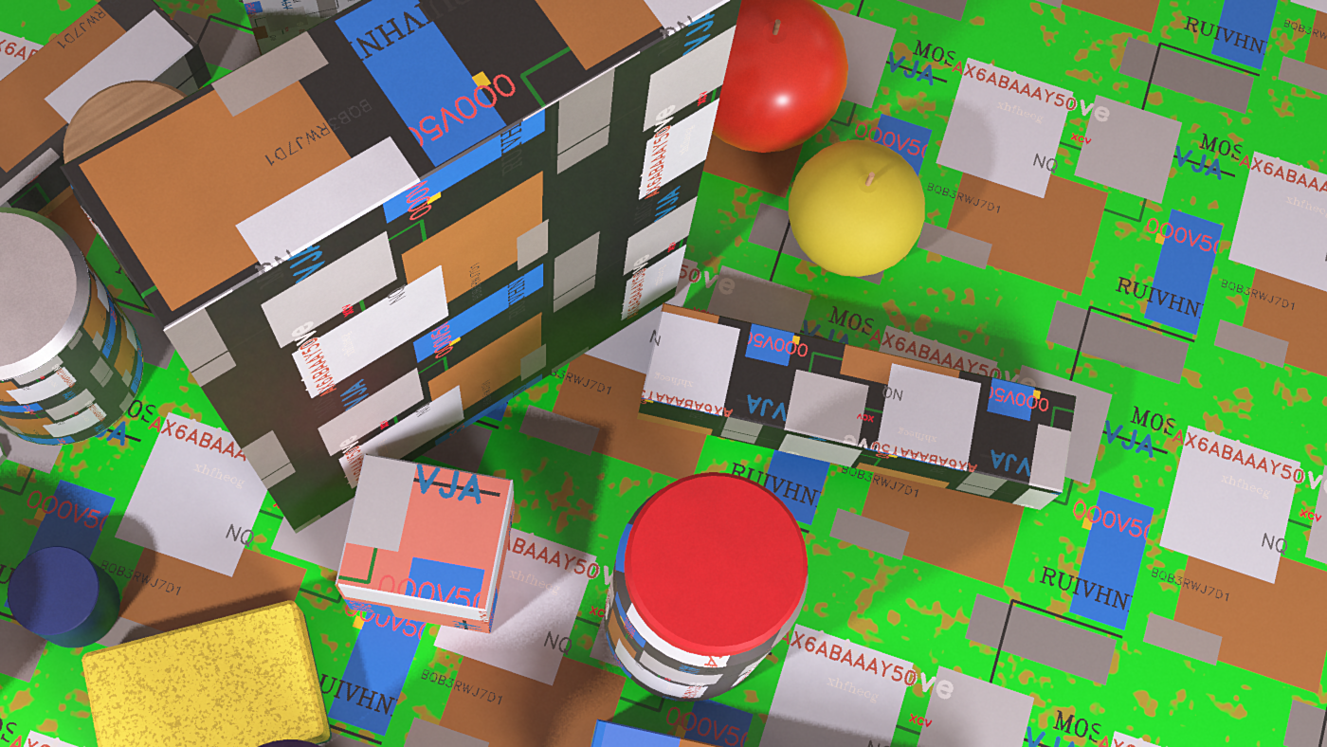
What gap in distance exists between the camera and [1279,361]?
0.842 metres

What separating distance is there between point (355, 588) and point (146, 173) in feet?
0.816

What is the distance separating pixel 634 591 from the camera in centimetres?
64.3

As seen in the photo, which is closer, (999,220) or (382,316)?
(382,316)

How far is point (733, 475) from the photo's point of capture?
25.96 inches

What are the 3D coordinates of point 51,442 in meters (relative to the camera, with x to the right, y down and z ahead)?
(-0.274, 0.031, 0.778)

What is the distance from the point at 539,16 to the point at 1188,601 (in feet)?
1.446

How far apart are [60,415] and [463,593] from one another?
193mm

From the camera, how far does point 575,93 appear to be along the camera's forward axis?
0.540 metres

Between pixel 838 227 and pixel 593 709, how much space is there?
0.798 ft

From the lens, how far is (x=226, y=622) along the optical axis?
737 mm

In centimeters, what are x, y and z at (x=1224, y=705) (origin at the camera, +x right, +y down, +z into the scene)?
(25.5, 15.1, 79.1)

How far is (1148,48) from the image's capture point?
34.91 inches

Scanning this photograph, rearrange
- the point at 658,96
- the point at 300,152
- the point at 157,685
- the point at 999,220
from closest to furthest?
the point at 300,152 → the point at 658,96 → the point at 157,685 → the point at 999,220

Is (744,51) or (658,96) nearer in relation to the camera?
(658,96)

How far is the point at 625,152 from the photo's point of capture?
2.011 feet

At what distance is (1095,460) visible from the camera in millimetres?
820

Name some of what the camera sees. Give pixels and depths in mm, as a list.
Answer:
- box [412,216]: 546 mm
